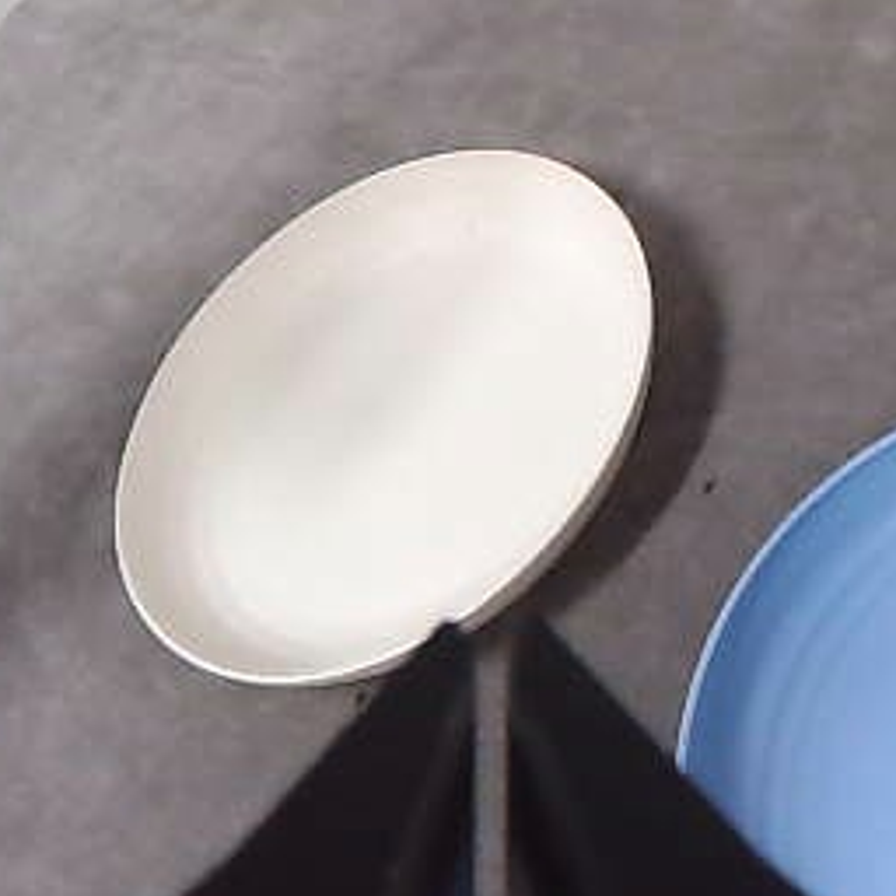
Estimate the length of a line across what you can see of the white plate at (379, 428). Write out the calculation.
True size ≈ 19.5 cm
Opposite edges: (165, 641), (608, 198)
Apparent size = sqrt((608 - 165)^2 + (641 - 198)^2) = 626 px
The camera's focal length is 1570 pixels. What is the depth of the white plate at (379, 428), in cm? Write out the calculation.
Distance from the camera = focal length * true size / apparent size = 1570 * 19.5 / 626 = 48.9 cm
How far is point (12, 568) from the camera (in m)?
0.58
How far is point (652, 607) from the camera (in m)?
0.44
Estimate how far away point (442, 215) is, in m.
0.56
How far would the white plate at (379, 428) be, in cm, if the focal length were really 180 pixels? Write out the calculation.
Distance from the camera = focal length * true size / apparent size = 180 * 19.5 / 626 = 5.6 cm
